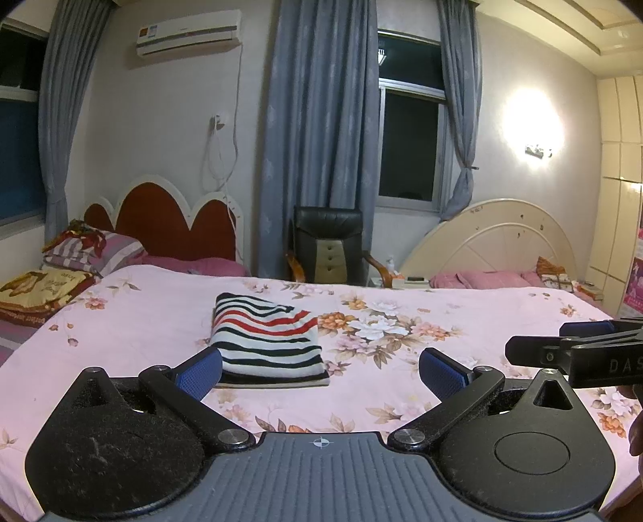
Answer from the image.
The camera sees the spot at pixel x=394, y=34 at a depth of 64.7 inches.
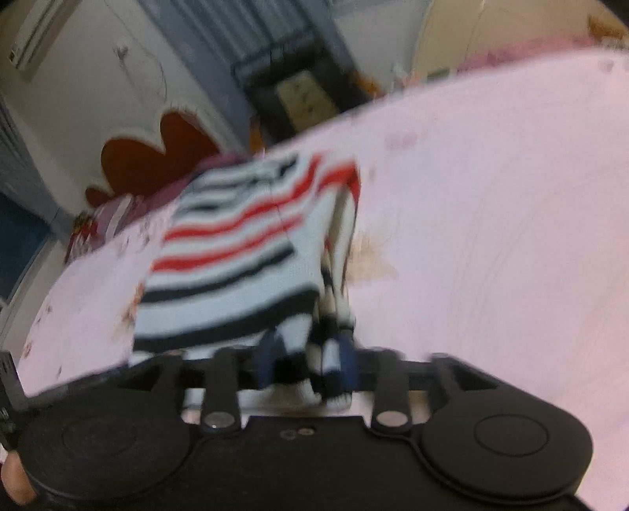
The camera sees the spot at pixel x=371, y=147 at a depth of 12.6 inches.
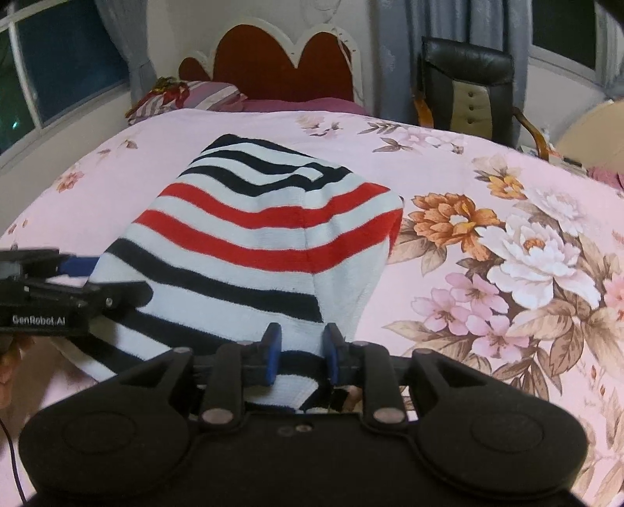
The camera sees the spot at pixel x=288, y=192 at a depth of 9.2 inches.
